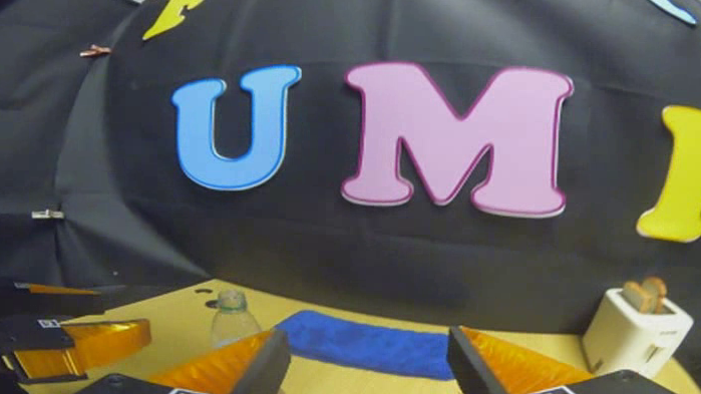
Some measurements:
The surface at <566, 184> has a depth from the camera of 0.398 meters.
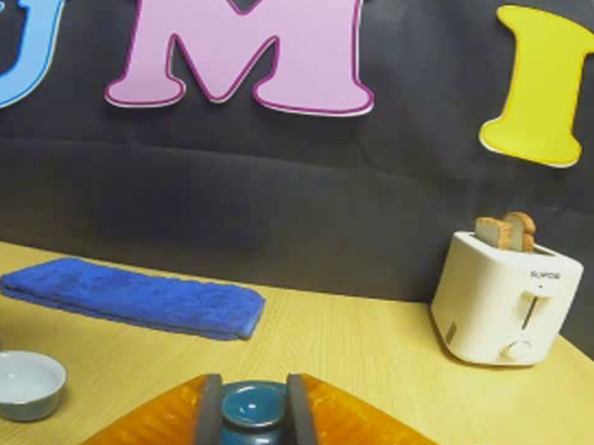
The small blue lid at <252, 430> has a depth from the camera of 0.106 meters.
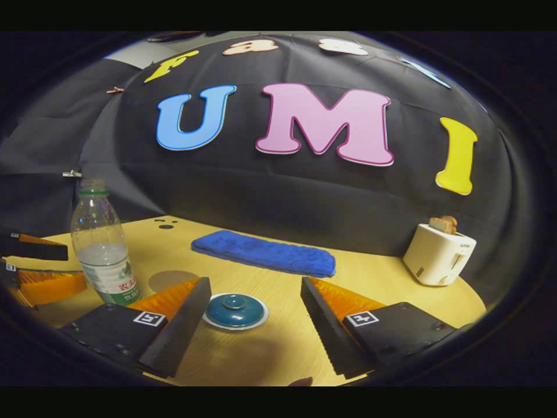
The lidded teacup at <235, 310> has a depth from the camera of 0.165 meters.
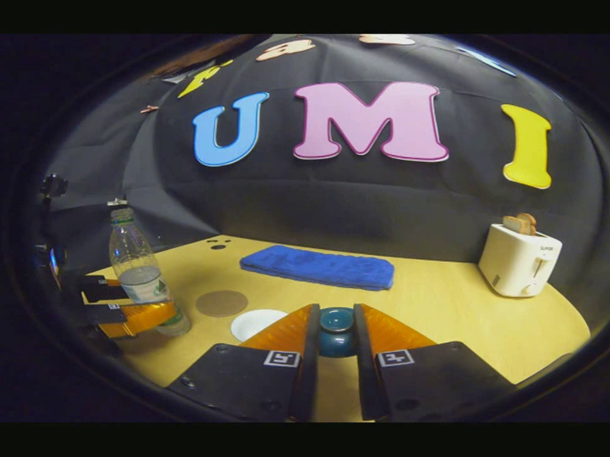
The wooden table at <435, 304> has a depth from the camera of 0.250 meters.
